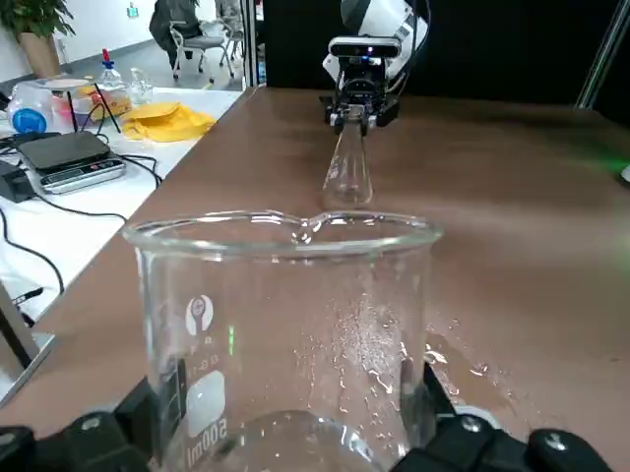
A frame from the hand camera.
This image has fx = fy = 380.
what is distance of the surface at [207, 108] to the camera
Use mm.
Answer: 1140mm, roughly.
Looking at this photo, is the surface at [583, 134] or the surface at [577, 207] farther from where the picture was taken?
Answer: The surface at [583, 134] is farther.
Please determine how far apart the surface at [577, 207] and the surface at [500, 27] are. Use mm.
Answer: Roughly 823mm in a straight line.
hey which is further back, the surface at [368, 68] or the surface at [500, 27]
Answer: Farther: the surface at [500, 27]
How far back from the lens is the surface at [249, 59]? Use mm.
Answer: 1326mm or so.
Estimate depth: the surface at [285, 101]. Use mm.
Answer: 1232mm.
